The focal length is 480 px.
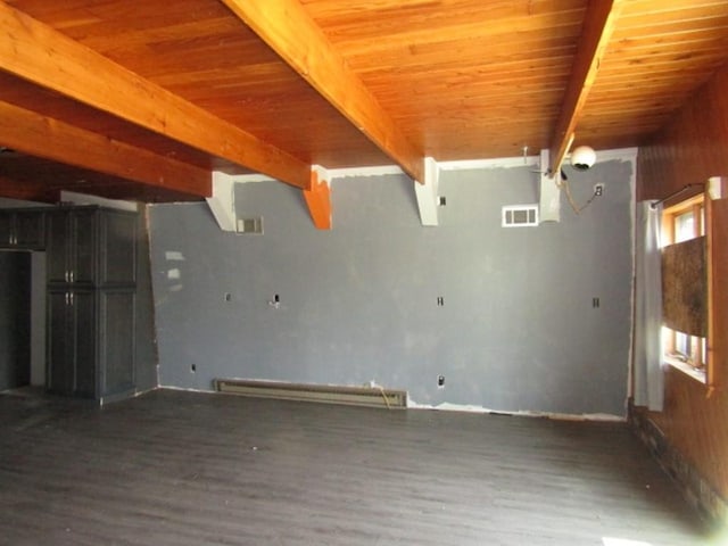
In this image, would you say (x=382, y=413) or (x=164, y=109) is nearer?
(x=164, y=109)

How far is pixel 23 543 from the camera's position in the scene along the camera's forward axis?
2.44m

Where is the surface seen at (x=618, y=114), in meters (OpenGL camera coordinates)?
(1.65, 1.03, -3.11)

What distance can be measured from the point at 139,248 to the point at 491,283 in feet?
12.9

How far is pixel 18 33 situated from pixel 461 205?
3505mm

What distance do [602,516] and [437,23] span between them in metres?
2.65

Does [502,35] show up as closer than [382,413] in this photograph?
Yes

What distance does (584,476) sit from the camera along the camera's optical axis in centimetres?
314

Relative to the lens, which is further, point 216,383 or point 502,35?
point 216,383

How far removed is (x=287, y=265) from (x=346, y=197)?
0.97 m

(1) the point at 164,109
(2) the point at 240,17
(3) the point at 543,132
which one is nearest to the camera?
(2) the point at 240,17

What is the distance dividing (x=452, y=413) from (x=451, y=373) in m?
0.37

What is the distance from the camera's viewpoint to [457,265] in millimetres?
4547

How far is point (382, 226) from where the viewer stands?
4770 millimetres

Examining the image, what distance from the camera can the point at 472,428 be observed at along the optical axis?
411 centimetres

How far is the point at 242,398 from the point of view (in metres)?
5.13

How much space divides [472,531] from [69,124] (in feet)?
11.5

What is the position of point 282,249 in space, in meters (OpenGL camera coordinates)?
(-0.87, 0.25, -5.11)

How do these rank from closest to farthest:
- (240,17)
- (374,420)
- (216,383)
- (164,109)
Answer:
(240,17)
(164,109)
(374,420)
(216,383)

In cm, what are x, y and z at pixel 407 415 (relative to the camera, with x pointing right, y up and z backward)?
(41, -133, -447)

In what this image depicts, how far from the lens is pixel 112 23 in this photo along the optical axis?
6.08ft

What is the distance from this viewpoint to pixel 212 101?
9.07ft

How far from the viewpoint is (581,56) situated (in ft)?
6.54
